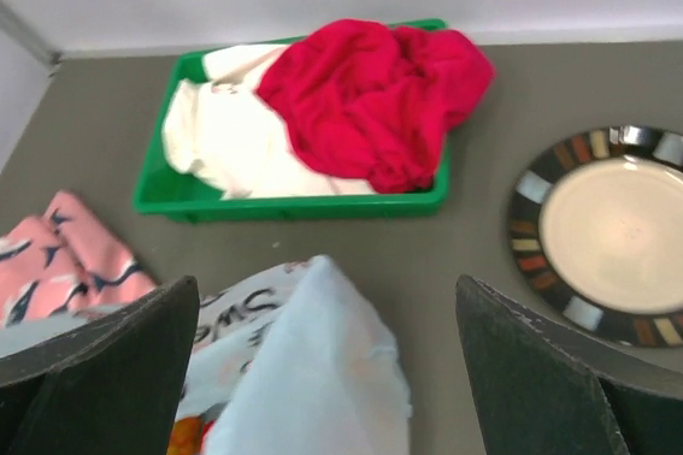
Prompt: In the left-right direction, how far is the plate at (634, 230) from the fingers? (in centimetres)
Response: right: 28.8 cm

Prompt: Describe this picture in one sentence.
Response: A gripper's two dark fingers reach over a grey surface holding a green tray of cloths, a patterned cloth, a plastic bag and a plate.

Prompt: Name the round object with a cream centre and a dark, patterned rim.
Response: A plate

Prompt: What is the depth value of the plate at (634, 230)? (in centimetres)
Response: approx. 44.8 cm

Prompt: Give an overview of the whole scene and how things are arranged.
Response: A grey surface with a pale wall or edge behind it holds several household items. A green tray with red and cream cloths sits at the back, a plate with a dark patterned rim is on the right, and a pink cloth with dark shapes lies on the left. In the foreground, a pale plastic bag with something orange and red in it lies near the gripper's dark fingers.

